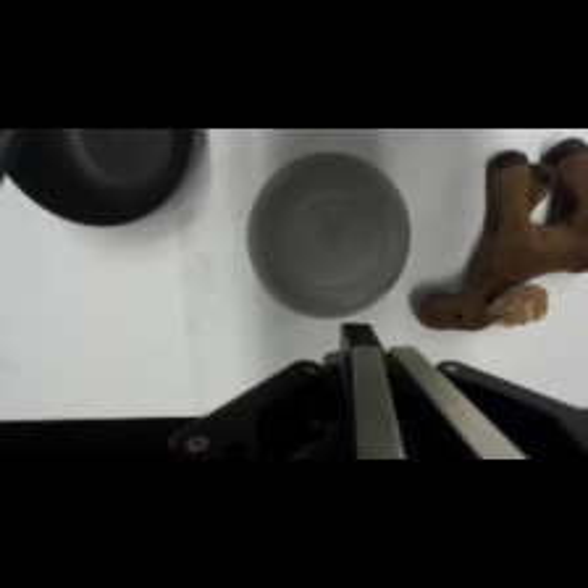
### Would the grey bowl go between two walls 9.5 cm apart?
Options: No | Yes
No

